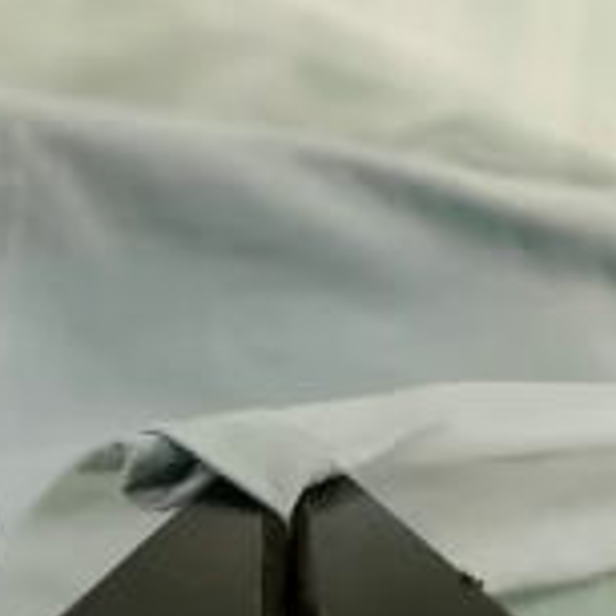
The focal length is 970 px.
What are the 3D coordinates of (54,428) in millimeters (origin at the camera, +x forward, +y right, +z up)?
(264, -70, -33)

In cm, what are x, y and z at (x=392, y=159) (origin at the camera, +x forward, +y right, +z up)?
(34.6, 3.0, 5.3)

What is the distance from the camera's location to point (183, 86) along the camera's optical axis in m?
0.287

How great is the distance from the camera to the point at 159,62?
0.923 feet

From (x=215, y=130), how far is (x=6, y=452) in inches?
4.47

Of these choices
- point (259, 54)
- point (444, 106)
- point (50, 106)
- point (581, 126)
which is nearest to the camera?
point (50, 106)

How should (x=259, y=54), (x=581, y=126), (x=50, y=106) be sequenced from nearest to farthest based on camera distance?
(x=50, y=106)
(x=259, y=54)
(x=581, y=126)

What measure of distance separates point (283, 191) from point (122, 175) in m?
0.058

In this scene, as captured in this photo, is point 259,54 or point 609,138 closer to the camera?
point 259,54

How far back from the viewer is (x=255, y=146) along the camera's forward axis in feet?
1.003

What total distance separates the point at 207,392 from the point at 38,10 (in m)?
0.121

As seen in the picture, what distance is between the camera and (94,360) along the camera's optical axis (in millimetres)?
276

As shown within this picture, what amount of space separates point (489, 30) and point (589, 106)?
0.075 meters

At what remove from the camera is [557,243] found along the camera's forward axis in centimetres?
41.1

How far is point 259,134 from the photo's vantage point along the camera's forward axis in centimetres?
30.7

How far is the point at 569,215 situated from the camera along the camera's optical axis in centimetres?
41.3

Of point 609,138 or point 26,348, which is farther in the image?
point 609,138

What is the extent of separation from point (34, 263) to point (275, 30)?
110mm

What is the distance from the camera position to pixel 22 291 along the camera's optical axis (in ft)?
0.854

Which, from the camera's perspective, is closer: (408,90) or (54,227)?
(54,227)

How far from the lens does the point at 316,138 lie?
0.323 metres

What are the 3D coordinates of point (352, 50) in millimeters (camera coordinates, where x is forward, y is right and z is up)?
(332, 15, 88)

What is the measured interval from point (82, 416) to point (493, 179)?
19.6 centimetres
